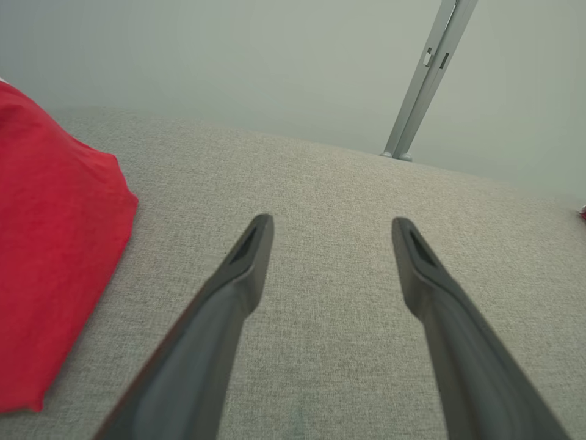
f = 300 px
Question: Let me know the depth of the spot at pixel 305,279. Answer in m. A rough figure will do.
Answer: Roughly 0.22 m.

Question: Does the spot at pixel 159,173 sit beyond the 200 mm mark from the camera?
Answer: Yes.

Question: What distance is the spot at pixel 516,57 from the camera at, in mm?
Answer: Roughly 570 mm.

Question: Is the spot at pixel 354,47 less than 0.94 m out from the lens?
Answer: Yes.

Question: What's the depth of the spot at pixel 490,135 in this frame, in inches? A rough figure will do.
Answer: Roughly 27 in.

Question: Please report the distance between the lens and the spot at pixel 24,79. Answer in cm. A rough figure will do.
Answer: Roughly 54 cm.

